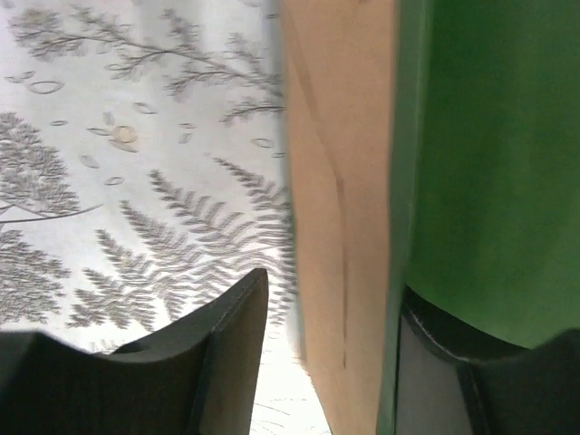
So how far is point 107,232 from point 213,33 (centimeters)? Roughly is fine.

10 cm

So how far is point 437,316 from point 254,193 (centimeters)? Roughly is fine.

12 cm

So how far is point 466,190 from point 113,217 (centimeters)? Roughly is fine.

17 cm

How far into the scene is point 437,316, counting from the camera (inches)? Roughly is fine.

4 in

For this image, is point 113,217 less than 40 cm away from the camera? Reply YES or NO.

YES

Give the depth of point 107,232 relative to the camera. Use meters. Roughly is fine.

0.19 m

